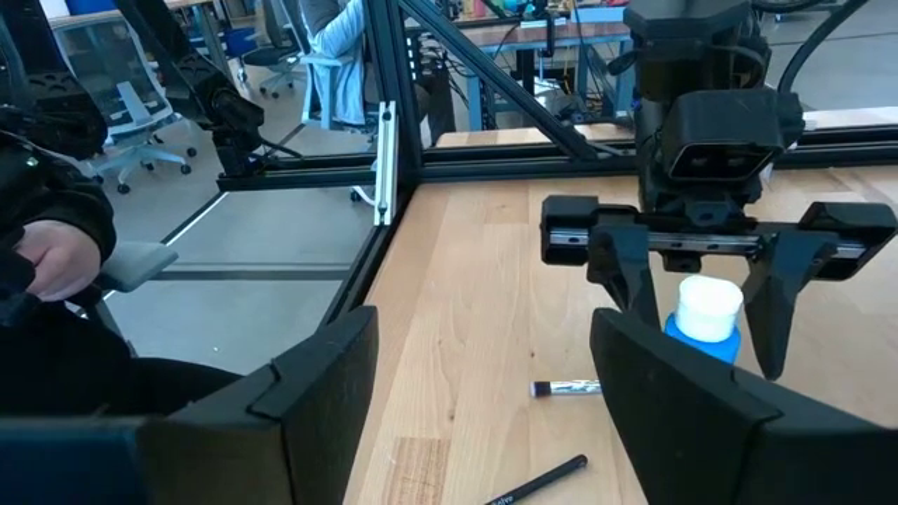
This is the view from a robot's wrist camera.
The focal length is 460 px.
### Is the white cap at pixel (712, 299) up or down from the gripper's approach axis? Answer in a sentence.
You'd move down.

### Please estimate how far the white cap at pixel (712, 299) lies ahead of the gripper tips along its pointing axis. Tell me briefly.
Roughly 9.5 centimetres ahead of the tips.

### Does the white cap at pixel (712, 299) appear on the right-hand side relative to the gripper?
Yep

